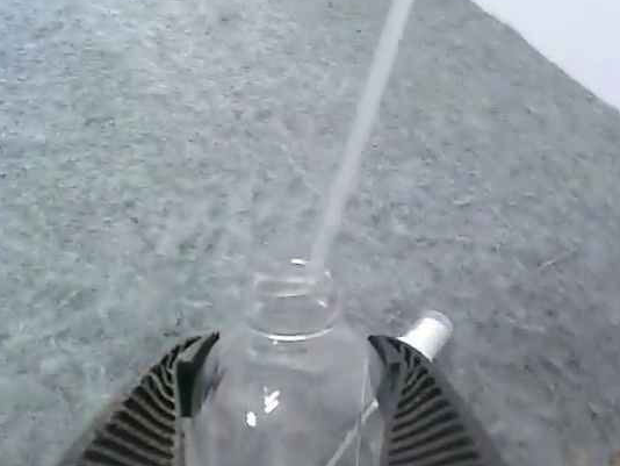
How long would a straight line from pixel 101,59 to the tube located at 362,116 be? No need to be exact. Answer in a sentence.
It comes to 17 cm.
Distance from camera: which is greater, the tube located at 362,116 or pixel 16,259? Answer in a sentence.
The tube located at 362,116 is farther.
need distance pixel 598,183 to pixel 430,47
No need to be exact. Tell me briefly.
About 15 cm.
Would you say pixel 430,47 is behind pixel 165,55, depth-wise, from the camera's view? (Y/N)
Y
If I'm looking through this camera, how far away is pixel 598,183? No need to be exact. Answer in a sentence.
I'd estimate 35 cm.
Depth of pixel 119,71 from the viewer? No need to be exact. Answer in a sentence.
That's 32 cm.
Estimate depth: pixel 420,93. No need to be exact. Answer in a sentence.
That's 37 cm.
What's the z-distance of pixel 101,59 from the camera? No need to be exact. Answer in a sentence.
It's roughly 33 cm from the lens.
